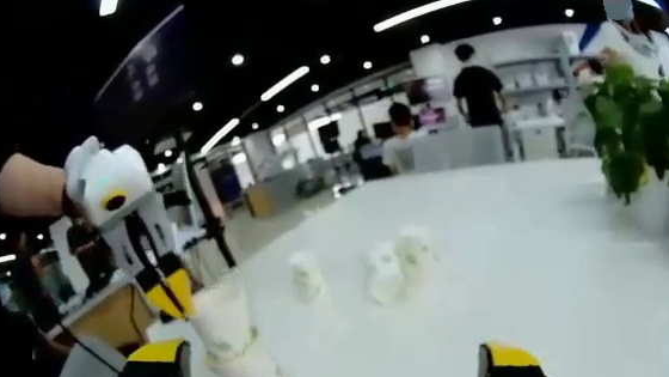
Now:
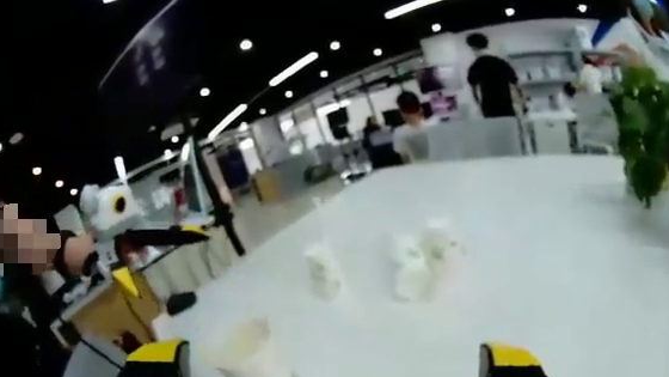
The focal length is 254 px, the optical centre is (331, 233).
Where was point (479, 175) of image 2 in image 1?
[463, 183]
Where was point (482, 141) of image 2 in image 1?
[468, 151]
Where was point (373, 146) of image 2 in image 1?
[363, 159]
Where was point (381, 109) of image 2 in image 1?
[372, 122]
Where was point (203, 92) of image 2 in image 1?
[196, 107]
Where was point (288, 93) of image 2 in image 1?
[280, 108]
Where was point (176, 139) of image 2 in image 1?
[169, 153]
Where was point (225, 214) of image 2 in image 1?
[216, 228]
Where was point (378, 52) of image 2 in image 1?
[368, 65]
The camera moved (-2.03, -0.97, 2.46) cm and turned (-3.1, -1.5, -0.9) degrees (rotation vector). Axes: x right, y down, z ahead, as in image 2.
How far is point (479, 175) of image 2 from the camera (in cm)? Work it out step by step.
Match in image 1: (463, 183)
Lens distortion: too large to triangulate
Estimated depth ≈ 73.8 cm
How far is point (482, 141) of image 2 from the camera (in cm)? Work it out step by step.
Match in image 1: (468, 151)
Lens distortion: too large to triangulate
Estimated depth ≈ 88.9 cm
